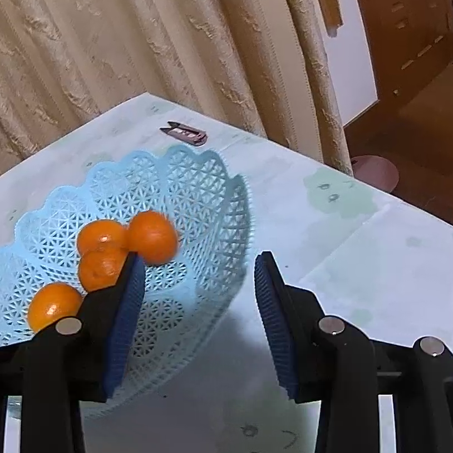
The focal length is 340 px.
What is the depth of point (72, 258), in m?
0.270
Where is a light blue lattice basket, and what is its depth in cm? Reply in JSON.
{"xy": [189, 292], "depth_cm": 21.1}
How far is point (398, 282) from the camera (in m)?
0.156
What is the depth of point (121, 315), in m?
0.085
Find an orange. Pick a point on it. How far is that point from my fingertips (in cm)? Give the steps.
Where the fingertips would meet: at (199, 271), depth: about 12.9 cm
Orange: at (152, 237), depth: about 23.0 cm
Ahead = object depth - fingertip depth = 23.0 - 12.9 = 10.1 cm
Right of the fingertips: about -3.1 cm
Down from the fingertips: about 0.5 cm
Total distance = sqrt(ahead^2 + right^2 + down^2) = sqrt(10.1^2 + (-3.1)^2 + 0.5^2) = 10.6 cm
